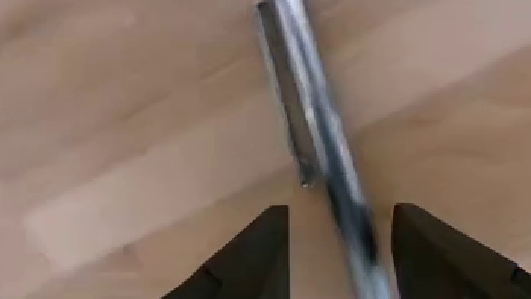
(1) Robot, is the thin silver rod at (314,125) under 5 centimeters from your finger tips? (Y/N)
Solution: Y
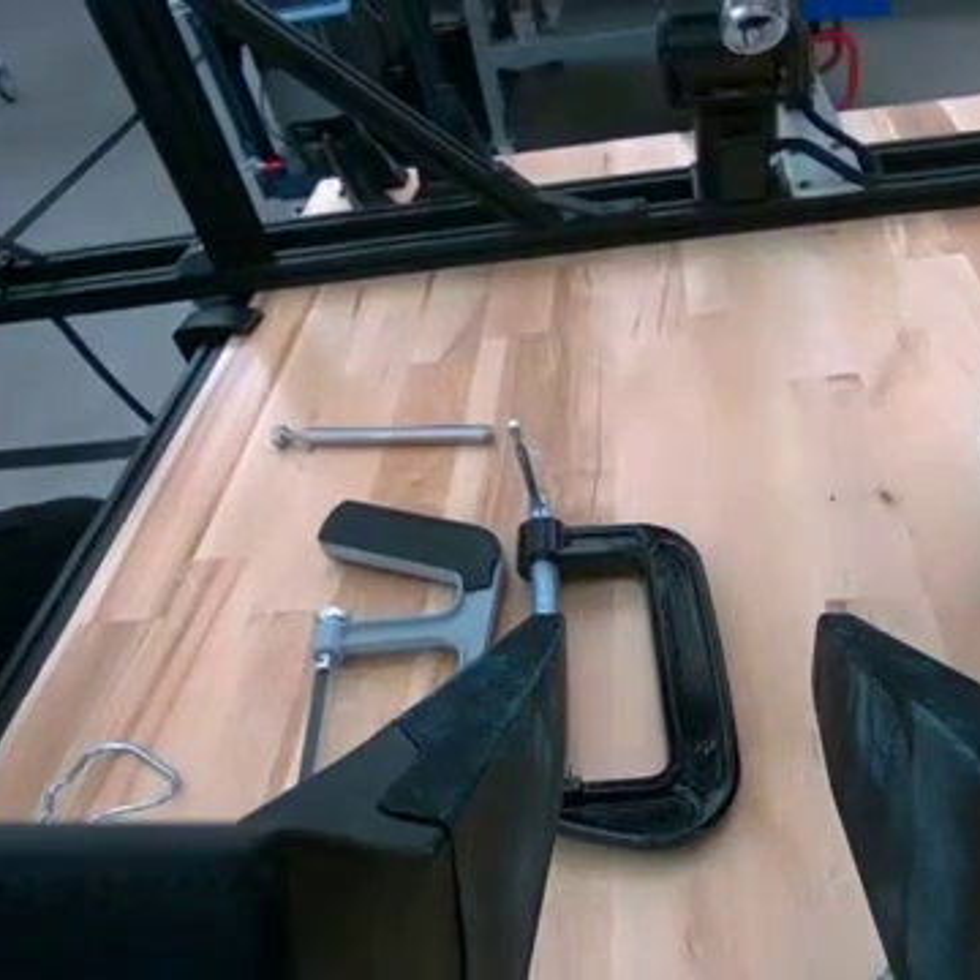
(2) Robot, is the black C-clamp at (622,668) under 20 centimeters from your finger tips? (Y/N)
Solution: N
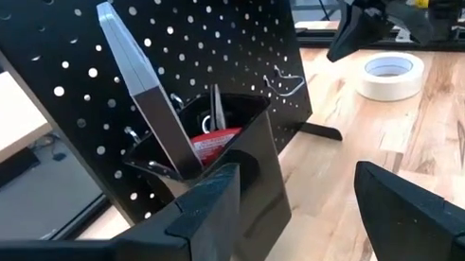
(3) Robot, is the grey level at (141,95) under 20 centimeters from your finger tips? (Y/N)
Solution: Y
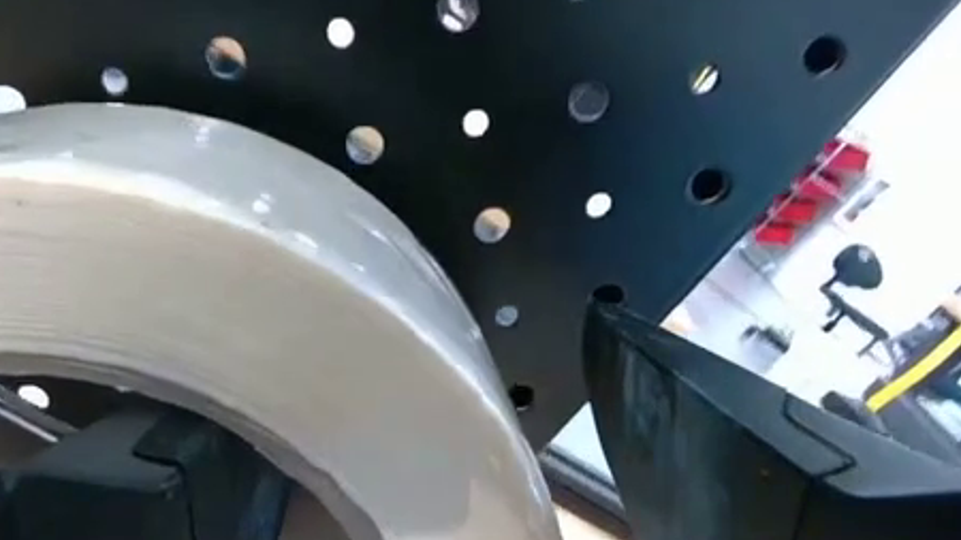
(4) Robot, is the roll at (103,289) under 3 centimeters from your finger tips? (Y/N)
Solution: N
